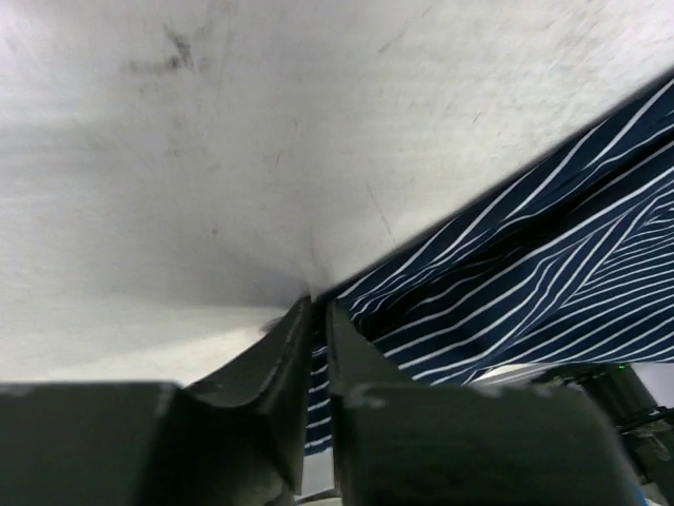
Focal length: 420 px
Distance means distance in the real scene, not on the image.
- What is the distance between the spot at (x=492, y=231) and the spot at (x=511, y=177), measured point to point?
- 0.019 metres
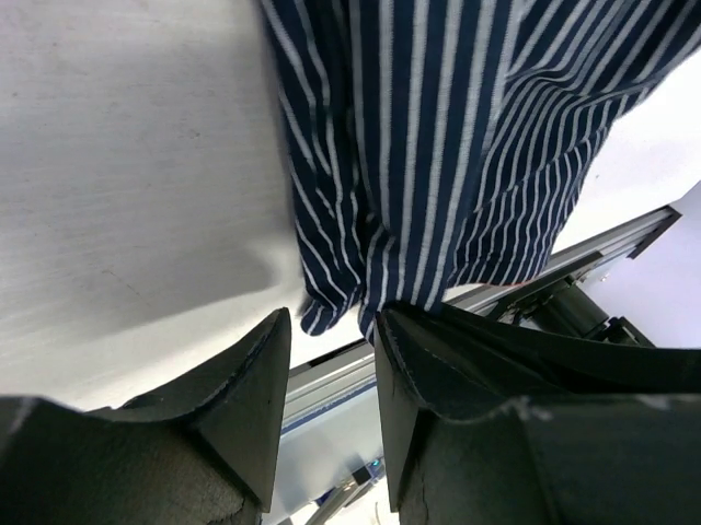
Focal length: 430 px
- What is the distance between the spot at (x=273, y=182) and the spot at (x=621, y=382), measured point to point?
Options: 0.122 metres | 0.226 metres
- 0.122 metres
